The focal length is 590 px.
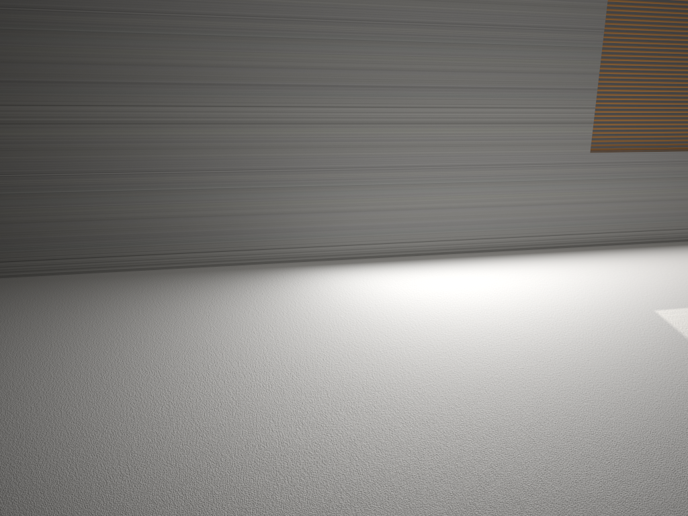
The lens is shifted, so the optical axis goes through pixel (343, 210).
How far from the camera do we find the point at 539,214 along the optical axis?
13.2ft

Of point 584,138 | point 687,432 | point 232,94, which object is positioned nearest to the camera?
point 687,432

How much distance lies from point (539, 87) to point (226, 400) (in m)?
2.79

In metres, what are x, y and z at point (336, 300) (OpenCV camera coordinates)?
(-0.04, 0.47, 3.12)

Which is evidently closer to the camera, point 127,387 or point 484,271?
point 127,387

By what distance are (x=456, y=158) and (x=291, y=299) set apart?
145cm

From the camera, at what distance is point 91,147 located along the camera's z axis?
330 centimetres

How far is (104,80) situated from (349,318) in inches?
72.5

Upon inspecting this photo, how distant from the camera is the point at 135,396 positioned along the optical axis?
7.16 feet

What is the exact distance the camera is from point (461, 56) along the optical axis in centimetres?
365

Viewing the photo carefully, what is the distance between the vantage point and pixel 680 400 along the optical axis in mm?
2231

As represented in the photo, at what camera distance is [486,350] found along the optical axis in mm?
2598

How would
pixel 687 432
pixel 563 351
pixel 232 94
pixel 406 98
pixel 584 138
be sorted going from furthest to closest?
1. pixel 584 138
2. pixel 406 98
3. pixel 232 94
4. pixel 563 351
5. pixel 687 432

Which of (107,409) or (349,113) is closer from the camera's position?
(107,409)

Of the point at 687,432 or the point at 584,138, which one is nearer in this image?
the point at 687,432

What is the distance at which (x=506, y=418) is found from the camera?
2.09 m

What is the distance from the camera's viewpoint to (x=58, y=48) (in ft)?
10.3

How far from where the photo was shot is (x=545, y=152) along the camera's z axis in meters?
3.93

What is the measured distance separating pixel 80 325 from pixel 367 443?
1563 millimetres

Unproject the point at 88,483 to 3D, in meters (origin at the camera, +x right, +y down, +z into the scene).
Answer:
(-0.74, 0.79, 1.73)

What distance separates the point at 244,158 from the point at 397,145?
0.94m

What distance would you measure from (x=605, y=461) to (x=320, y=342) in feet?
4.00

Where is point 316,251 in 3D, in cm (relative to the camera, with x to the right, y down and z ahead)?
(-17, 26, 374)
